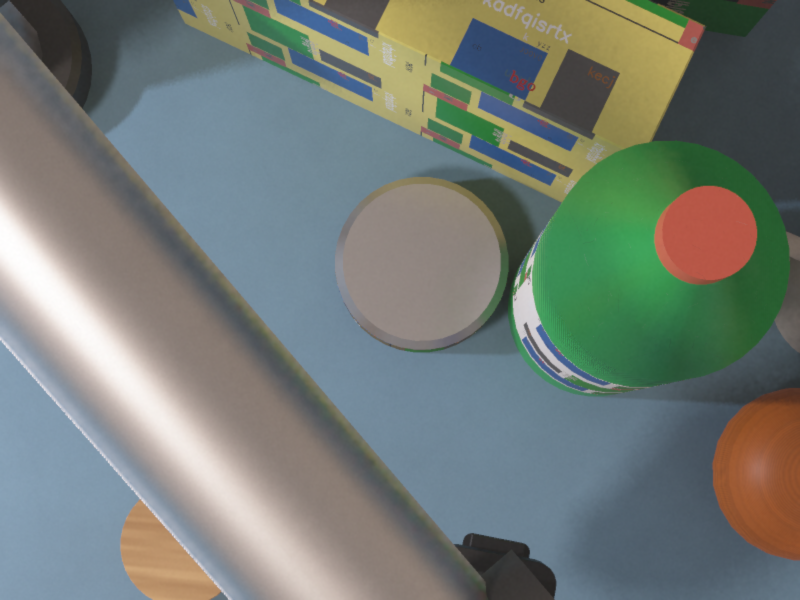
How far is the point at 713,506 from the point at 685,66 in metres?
0.26

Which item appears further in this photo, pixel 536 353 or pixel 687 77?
pixel 687 77

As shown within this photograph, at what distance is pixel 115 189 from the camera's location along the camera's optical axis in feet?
1.28

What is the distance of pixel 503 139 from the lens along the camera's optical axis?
746 millimetres

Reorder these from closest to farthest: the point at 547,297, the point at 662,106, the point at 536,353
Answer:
the point at 547,297 → the point at 662,106 → the point at 536,353

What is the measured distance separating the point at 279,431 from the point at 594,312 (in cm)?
21.0

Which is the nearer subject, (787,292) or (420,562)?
(420,562)

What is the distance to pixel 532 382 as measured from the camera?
823 millimetres

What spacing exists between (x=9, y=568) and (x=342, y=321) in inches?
8.16

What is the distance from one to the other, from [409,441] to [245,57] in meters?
0.21

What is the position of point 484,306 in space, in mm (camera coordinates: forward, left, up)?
(791, -41, -3)

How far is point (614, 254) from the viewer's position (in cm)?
55.8

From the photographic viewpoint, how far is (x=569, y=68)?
0.66 meters

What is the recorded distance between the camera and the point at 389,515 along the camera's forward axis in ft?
1.32

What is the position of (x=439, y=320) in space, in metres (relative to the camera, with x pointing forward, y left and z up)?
(0.790, -0.019, -0.010)

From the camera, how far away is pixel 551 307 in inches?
24.22

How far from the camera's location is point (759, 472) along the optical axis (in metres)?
0.75

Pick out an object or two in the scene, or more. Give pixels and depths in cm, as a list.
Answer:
- can (421, 264): 79.3 cm
